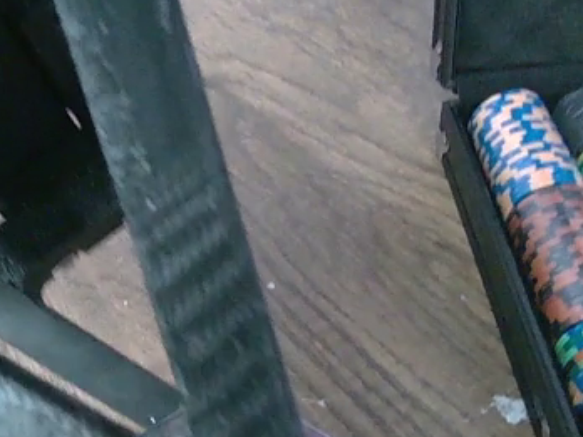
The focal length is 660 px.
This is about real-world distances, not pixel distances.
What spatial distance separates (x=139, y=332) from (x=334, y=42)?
10.27 inches

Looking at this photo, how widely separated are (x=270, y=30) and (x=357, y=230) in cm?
20.1

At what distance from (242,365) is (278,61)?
1.367ft

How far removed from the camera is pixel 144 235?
5.8 cm

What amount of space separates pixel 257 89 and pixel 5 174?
1.029 feet

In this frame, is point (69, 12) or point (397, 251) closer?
point (69, 12)

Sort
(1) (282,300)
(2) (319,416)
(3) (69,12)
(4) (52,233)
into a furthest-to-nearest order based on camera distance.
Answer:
(1) (282,300)
(2) (319,416)
(4) (52,233)
(3) (69,12)

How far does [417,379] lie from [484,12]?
19.6 centimetres

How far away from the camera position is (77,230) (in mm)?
138

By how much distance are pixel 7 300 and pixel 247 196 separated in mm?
241

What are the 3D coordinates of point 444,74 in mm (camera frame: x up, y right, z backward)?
(76, 81, -368)

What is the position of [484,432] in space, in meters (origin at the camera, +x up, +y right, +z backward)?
(-0.089, 0.080, -0.272)

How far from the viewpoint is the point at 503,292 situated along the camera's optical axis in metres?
0.295

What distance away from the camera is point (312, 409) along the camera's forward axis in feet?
0.918

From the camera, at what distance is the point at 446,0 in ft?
1.169

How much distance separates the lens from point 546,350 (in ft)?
0.860

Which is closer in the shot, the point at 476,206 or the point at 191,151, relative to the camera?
the point at 191,151

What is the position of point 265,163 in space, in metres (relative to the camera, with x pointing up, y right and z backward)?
(0.032, -0.016, -0.388)

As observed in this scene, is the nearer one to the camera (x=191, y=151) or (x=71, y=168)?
(x=191, y=151)

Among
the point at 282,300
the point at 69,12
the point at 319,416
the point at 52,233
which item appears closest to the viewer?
the point at 69,12

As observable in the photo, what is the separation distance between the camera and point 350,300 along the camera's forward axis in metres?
0.320

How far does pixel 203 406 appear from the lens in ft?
0.190

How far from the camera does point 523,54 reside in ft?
1.223
